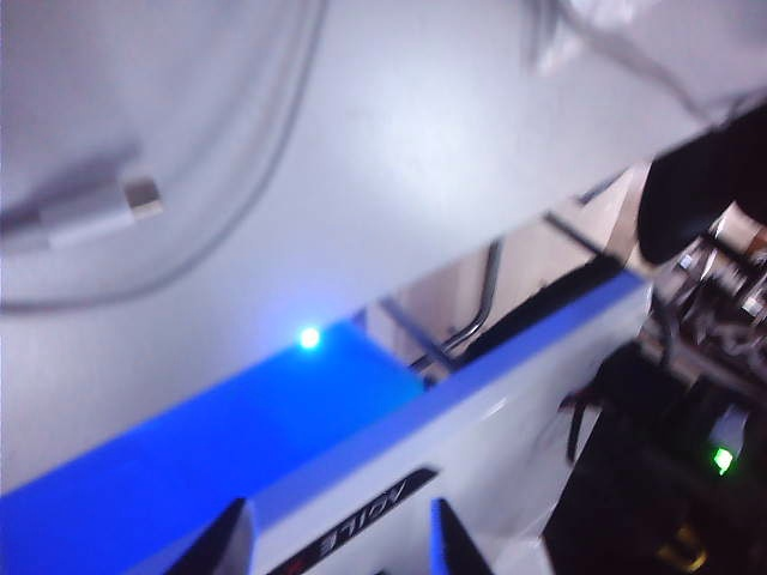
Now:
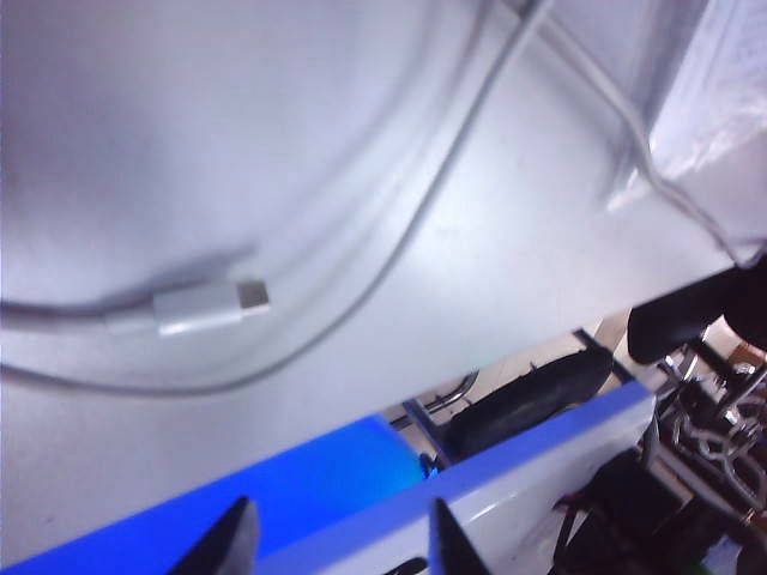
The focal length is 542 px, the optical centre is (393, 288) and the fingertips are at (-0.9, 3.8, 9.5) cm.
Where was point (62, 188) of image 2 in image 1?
out of view
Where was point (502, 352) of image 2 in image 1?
[467, 242]
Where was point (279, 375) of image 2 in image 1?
[193, 276]
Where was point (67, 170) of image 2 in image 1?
out of view
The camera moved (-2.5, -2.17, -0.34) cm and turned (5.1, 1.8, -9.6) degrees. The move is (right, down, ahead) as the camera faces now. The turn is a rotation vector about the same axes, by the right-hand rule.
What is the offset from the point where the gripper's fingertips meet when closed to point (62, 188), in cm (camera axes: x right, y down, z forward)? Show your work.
Same point in image 1: out of view, so can't triangulate
Depth by eye ≈ 9.9 cm
Right of the camera = (x - centre x) × depth / focal length = (62 - 393) × 9.9 / 542 = -6.0 cm
Down from the camera = (y - centre y) × depth / focal length = (188 - 288) × 9.9 / 542 = -1.8 cm
From the fingertips = (right, down, depth) - fingertips = (-6.0, -1.8, 9.9) - (-0.9, 3.8, 9.5) = (-5.1, -5.6, 0.4) cm
Would the fingertips close on that exact spot? no
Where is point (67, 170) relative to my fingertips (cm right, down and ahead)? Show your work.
Same point in image 1: out of view, so can't triangulate
Depth by eye ≈ 9.7 cm
Right of the camera = (x - centre x) × depth / focal length = (67 - 393) × 9.7 / 542 = -5.8 cm
Down from the camera = (y - centre y) × depth / focal length = (170 - 288) × 9.7 / 542 = -2.1 cm
From the fingertips = (right, down, depth) - fingertips = (-5.8, -2.1, 9.7) - (-0.9, 3.8, 9.5) = (-4.9, -5.9, 0.2) cm
Would the fingertips close on that exact spot? no
